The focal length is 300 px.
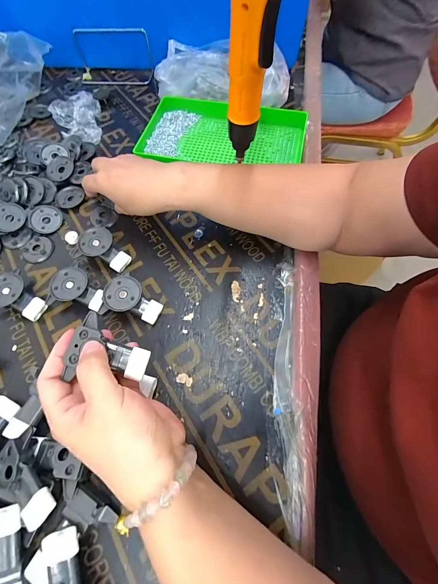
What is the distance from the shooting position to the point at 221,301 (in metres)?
0.361

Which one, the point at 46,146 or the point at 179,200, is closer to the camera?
the point at 179,200

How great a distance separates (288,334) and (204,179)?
197 mm

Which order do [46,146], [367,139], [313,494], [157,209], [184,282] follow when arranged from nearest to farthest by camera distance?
[313,494]
[157,209]
[184,282]
[46,146]
[367,139]

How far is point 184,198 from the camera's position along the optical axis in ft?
1.045

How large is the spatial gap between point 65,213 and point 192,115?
0.272m

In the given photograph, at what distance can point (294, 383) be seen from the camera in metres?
0.319

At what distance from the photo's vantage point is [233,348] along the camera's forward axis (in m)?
0.340

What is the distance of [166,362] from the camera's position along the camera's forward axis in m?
0.332

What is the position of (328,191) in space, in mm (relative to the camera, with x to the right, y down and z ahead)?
(119, -114, 322)

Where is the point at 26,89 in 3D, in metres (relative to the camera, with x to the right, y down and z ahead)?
(-0.371, -0.391, 0.503)

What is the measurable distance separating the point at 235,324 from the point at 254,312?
27 millimetres

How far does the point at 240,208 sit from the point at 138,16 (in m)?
0.447

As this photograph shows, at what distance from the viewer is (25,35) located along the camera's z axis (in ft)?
1.345

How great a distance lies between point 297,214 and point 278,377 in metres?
0.178

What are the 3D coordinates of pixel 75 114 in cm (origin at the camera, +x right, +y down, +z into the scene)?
(-26.2, -32.3, 48.5)

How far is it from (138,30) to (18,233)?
0.446 meters

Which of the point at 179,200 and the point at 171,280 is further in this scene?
the point at 171,280

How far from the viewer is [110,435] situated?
20.0cm

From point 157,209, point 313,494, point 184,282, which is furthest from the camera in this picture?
point 184,282

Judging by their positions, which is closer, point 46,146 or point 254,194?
point 254,194

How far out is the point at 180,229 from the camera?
1.329 ft

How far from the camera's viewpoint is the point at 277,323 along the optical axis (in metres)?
0.353
